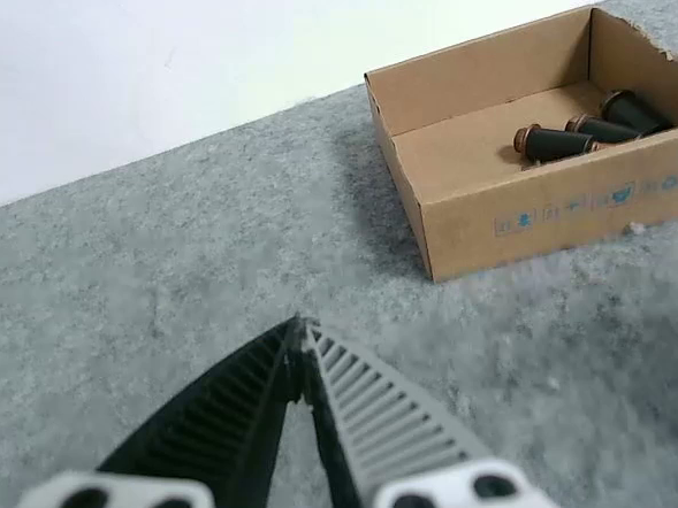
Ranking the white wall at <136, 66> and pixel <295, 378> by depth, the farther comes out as the white wall at <136, 66>.
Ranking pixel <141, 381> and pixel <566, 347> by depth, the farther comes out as pixel <141, 381>.
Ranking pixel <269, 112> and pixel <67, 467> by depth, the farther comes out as pixel <269, 112>.
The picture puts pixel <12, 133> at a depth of 41.3 cm.
